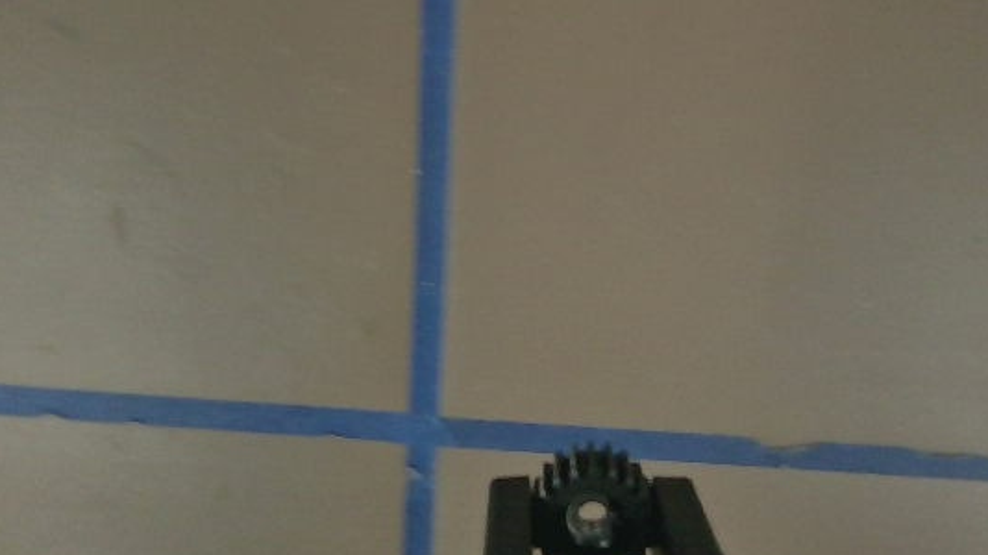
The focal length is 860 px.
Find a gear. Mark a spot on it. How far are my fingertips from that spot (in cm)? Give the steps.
Where the fingertips would meet: pixel (590, 531), depth ~ 16.0 cm
Gear: pixel (591, 498), depth ~ 14.1 cm
Ahead = object depth - fingertip depth = 14.1 - 16.0 = -1.9 cm
Right of the fingertips ~ -0.1 cm
Down from the fingertips ~ -1.2 cm
Straight-line distance = sqrt(ahead**2 + right**2 + down**2) = sqrt((-1.9)**2 + (-0.1)**2 + (-1.2)**2) = 2.2 cm
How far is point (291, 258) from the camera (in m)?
0.264
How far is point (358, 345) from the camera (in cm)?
26.9
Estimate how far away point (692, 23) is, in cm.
25.5
